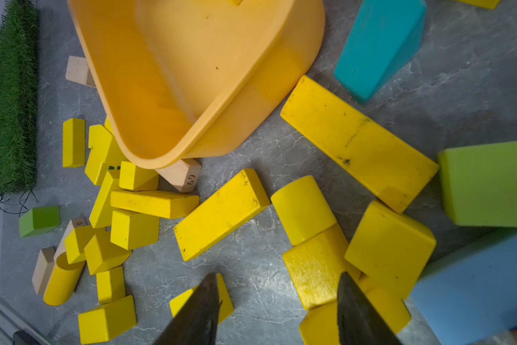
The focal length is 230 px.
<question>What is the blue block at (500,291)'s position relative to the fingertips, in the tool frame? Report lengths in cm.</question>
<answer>The blue block at (500,291) is 9.5 cm right, 0.4 cm down and 0.2 cm forward.</answer>
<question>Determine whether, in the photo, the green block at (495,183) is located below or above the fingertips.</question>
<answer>The green block at (495,183) appears above the fingertips in the photo.</answer>
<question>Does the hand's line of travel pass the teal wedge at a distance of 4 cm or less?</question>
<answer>no</answer>
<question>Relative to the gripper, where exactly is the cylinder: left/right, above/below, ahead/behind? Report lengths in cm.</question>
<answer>Head 1.5 cm right, 0.5 cm up and 4.4 cm forward.</answer>
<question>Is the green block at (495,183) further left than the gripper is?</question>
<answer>no</answer>
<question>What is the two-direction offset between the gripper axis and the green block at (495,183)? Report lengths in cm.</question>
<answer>To center the green block at (495,183) on the tool axis, the gripper moves 8.5 cm right and 3.9 cm up.</answer>
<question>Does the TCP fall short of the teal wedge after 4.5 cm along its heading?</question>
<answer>yes</answer>
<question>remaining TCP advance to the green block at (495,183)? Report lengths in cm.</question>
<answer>Approximately 1.4 cm.</answer>
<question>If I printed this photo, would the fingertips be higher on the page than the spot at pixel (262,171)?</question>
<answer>No.</answer>
